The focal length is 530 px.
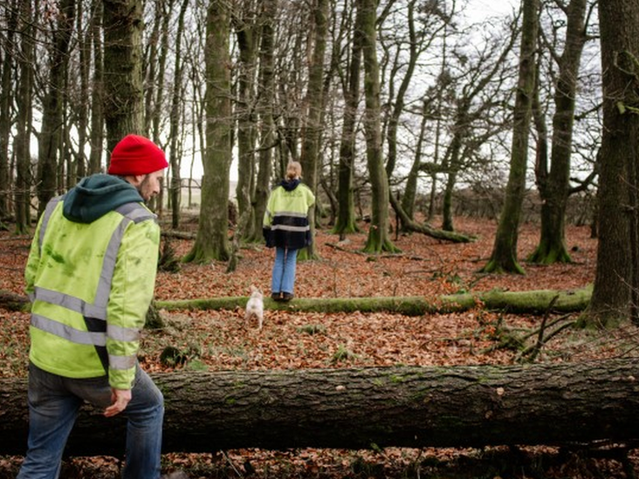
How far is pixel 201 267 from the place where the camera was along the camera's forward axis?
13.0m

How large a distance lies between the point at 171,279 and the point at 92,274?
9.03 metres

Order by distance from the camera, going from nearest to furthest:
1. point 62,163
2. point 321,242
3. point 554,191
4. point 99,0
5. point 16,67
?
1. point 99,0
2. point 554,191
3. point 321,242
4. point 16,67
5. point 62,163

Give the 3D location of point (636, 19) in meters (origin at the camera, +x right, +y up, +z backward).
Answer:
(3.78, 2.62, -6.41)

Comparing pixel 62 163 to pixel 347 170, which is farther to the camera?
pixel 62 163

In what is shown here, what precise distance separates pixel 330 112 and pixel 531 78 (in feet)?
16.5

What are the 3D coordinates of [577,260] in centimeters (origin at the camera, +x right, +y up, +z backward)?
(792, -64, -1651)

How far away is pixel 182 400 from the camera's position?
3.67 metres

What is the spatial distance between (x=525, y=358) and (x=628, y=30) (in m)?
4.06

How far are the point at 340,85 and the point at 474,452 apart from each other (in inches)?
824

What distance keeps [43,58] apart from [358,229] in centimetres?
1414

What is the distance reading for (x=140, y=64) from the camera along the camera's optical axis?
6554mm

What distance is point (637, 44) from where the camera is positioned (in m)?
6.41

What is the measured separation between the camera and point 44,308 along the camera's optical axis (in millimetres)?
2759

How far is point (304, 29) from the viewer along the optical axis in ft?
50.8

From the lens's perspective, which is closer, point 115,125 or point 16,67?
point 115,125

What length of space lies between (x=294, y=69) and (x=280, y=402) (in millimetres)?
13345

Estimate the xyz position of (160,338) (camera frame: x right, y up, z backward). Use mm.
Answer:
(-2042, -1274, -6780)

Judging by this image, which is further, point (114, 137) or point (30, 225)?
point (30, 225)

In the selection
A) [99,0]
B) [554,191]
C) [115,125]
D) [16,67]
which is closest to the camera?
[115,125]

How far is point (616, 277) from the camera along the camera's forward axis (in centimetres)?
662

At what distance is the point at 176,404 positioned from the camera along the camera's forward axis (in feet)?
12.0

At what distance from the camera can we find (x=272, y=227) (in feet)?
27.2
